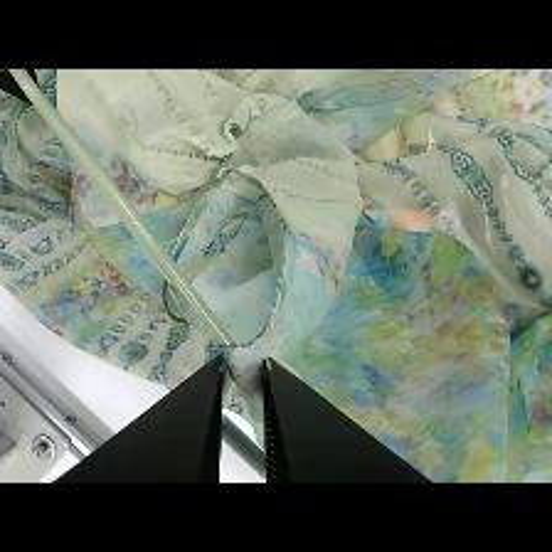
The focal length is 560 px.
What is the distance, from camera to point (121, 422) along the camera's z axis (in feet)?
1.433

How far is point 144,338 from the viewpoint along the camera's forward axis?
411 millimetres

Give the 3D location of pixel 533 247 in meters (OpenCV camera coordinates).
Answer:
(0.173, -0.033, 0.334)

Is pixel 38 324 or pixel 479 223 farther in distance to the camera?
pixel 38 324

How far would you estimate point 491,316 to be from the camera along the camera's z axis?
0.344m

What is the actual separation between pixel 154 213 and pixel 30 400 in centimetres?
19.2

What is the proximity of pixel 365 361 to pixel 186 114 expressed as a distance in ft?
0.616

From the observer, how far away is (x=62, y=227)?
0.394 metres

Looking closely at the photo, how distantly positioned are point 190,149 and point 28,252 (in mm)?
146

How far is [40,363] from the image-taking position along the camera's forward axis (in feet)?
1.455

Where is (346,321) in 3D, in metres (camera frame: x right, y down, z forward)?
(0.068, 0.011, 0.363)

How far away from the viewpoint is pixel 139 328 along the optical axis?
409 mm

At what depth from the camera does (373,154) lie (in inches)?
13.86

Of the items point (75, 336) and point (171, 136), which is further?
point (75, 336)

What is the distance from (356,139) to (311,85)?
0.042 metres

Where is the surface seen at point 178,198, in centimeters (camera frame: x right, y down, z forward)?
(-3.9, -6.7, 35.8)

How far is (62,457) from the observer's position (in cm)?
44.7

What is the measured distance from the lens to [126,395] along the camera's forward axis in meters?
0.431

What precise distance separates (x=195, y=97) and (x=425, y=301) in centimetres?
18.8

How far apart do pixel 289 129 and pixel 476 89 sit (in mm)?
110
